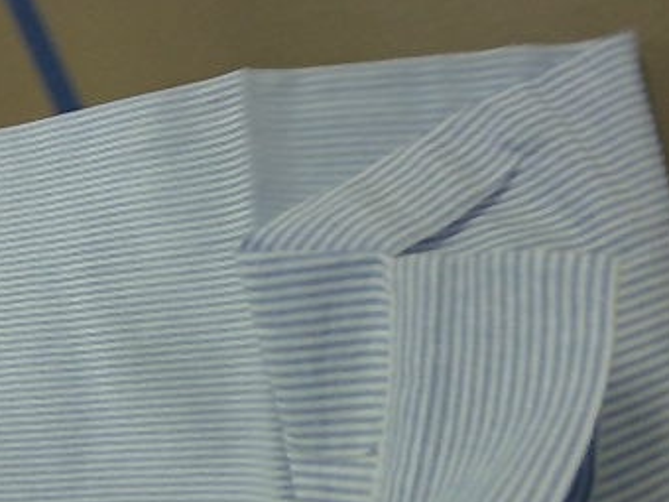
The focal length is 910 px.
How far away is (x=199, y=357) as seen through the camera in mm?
261

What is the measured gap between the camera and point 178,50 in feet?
0.909

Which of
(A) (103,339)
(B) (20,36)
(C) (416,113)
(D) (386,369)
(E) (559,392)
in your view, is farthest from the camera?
(B) (20,36)

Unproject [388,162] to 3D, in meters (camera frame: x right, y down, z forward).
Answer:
(0.014, -0.023, 0.236)

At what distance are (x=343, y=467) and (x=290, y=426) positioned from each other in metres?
0.017

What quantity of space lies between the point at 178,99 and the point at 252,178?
0.120ft

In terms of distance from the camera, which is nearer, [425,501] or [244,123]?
[425,501]

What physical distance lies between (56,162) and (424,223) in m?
0.129

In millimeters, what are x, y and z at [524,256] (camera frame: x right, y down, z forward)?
(40, 1, 196)

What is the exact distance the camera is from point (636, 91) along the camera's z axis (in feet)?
0.743

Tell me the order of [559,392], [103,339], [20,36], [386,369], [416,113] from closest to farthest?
[559,392]
[386,369]
[416,113]
[103,339]
[20,36]

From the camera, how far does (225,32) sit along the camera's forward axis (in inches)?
10.70

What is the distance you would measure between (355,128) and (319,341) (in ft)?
0.226

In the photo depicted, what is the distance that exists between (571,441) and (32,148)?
0.196 meters

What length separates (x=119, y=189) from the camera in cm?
27.6

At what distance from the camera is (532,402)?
0.610 feet

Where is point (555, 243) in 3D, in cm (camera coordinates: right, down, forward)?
(5.3, -0.2, 22.1)

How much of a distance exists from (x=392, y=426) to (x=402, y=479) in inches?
0.48

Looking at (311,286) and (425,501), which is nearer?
(425,501)

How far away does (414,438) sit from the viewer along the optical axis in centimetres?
19.5

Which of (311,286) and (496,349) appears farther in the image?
(311,286)

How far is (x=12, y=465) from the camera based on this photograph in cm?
28.0

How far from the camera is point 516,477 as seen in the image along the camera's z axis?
7.04 inches
